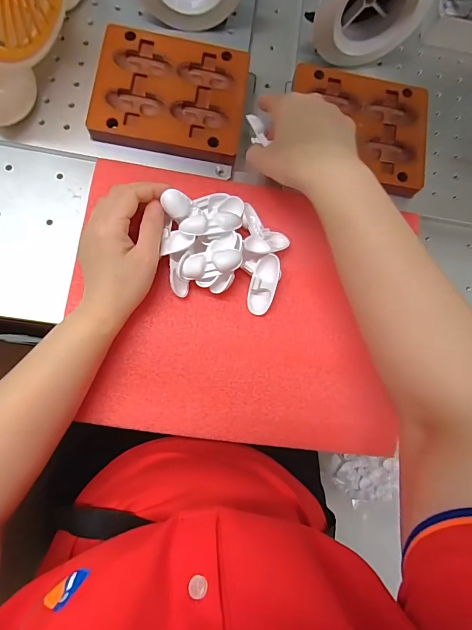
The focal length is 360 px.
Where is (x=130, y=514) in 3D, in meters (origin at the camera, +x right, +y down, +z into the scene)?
(-0.103, 0.194, 0.354)

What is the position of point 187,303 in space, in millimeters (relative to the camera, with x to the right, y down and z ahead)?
(-47, -11, 358)

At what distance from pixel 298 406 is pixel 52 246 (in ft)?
0.962

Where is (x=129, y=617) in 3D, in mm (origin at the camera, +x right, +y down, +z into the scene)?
(-57, 163, 196)

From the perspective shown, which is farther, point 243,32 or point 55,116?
point 243,32

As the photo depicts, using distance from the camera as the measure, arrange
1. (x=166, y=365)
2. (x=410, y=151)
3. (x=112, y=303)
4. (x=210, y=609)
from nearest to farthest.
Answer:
(x=210, y=609), (x=112, y=303), (x=166, y=365), (x=410, y=151)

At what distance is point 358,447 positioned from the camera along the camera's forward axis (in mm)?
364

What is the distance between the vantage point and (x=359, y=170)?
0.887ft

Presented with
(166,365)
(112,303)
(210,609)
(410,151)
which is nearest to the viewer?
(210,609)

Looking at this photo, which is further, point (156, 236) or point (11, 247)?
point (11, 247)

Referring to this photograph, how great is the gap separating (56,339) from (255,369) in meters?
0.180

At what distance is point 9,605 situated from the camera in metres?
0.226

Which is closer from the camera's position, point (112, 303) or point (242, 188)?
point (112, 303)

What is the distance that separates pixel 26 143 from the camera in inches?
14.54

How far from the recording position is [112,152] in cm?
36.7

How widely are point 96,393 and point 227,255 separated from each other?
183 millimetres

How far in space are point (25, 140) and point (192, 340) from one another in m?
0.265

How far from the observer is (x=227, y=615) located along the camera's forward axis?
20.4 centimetres

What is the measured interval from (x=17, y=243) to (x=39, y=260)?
27mm

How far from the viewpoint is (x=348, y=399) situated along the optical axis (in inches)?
14.43

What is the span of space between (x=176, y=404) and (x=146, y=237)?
0.527 ft

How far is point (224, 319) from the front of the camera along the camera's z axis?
36.0cm

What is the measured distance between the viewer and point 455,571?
20.0 centimetres
